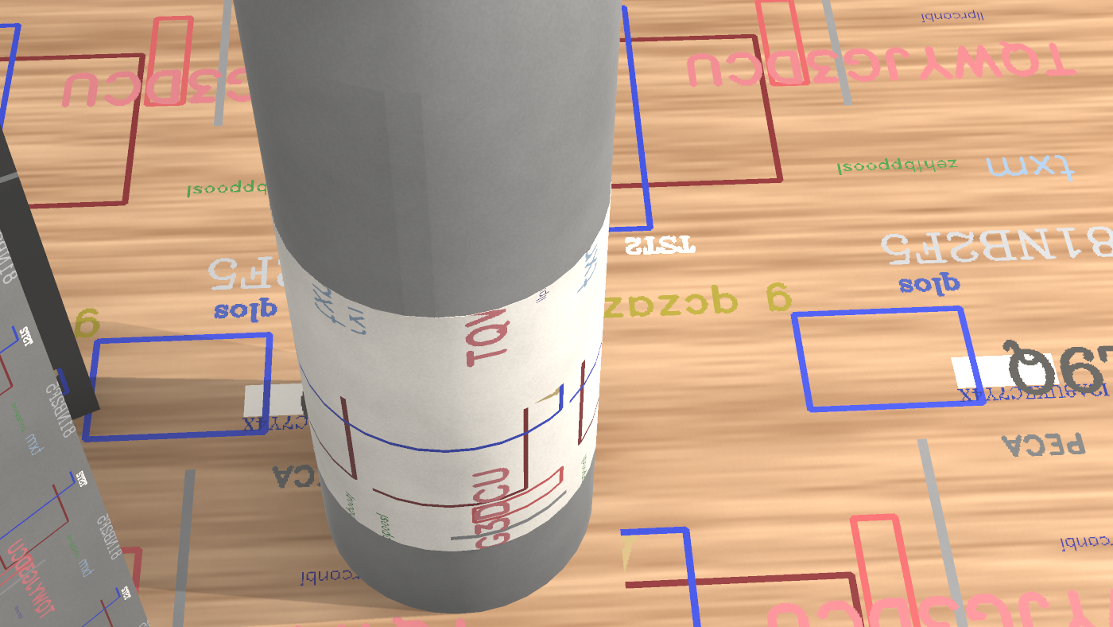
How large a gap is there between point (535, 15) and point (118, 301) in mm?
304

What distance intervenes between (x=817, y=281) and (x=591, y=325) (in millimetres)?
183

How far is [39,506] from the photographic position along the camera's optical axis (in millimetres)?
398

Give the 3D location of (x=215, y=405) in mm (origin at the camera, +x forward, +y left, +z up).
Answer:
(591, 116, -31)

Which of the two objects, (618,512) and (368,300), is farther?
(618,512)

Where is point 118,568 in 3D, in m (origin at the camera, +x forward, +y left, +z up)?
(0.440, 0.111, -0.065)

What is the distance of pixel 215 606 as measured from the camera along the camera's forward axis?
545 mm

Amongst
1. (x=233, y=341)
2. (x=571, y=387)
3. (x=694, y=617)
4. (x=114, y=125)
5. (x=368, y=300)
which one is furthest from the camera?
(x=114, y=125)

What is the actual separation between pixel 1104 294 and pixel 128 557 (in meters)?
0.35

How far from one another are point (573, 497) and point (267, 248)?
17.2 centimetres

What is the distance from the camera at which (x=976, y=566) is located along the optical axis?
21.96 inches

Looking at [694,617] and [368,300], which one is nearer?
[368,300]

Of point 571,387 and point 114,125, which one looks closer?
point 571,387

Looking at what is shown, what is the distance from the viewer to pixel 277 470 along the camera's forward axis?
1.889ft

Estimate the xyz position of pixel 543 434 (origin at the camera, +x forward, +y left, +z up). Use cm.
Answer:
(48.0, 0.4, -3.3)

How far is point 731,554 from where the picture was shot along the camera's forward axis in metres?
0.56

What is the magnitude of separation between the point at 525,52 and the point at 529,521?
19.0cm

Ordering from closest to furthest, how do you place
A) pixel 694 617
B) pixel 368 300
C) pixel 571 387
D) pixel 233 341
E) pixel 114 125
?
pixel 368 300
pixel 571 387
pixel 694 617
pixel 233 341
pixel 114 125

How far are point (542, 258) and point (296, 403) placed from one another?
19.9 cm

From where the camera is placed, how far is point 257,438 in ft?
1.91

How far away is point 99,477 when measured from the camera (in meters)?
0.57

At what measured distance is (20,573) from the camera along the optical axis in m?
0.41

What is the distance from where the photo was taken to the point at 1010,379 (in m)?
0.60
